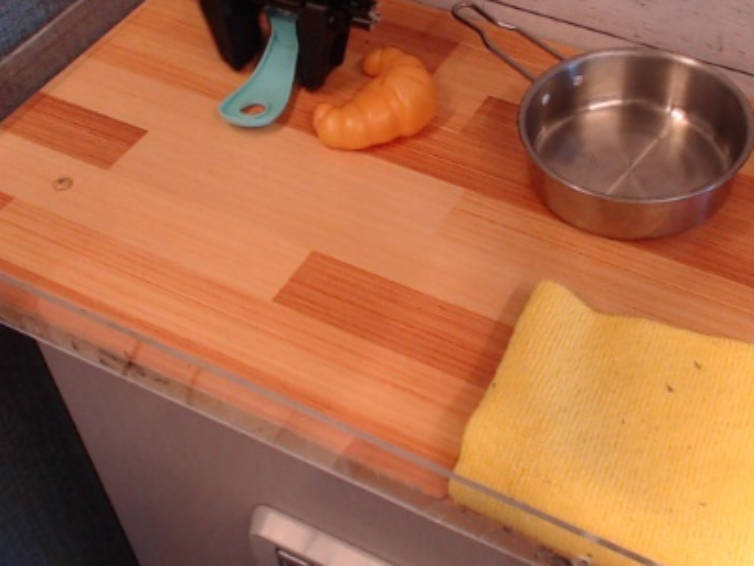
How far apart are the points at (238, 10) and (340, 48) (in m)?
0.051
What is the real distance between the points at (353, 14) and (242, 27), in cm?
7.1
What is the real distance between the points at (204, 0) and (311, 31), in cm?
5.6
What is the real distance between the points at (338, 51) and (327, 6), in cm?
4.6
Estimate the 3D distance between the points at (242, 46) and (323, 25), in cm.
6.5
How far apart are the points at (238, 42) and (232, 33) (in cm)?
0.8
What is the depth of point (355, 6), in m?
0.515
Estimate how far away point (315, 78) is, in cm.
53.9
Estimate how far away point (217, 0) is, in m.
0.529
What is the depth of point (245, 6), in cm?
55.3
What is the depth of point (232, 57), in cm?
55.5
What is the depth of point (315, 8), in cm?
51.0
